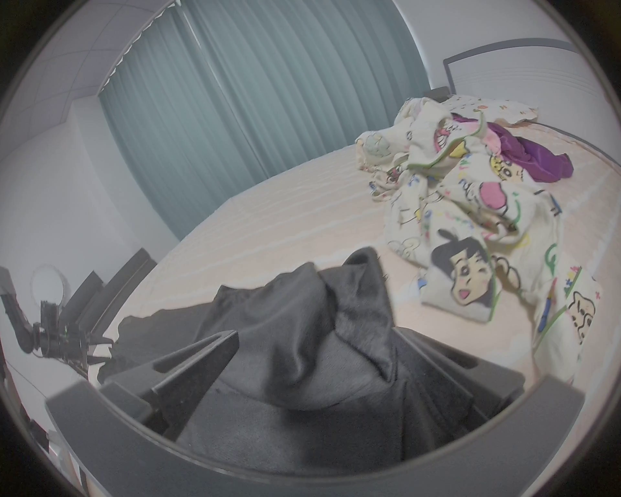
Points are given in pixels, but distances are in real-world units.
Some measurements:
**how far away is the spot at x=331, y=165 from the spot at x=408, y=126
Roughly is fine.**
0.52m

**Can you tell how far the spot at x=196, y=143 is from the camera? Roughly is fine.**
1.30m

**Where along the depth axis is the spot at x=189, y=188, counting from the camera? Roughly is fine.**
1.58m

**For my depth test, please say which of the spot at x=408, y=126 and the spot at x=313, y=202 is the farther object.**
The spot at x=313, y=202

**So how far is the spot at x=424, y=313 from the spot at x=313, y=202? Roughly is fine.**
0.32m

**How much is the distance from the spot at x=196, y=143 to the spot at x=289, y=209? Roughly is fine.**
1.70m

